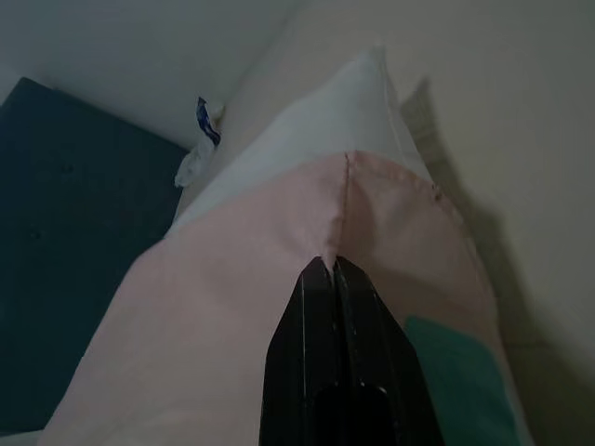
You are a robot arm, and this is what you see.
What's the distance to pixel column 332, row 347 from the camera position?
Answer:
0.071 metres
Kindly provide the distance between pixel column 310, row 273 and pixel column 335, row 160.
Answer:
0.060 metres
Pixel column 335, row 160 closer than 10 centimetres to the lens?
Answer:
No
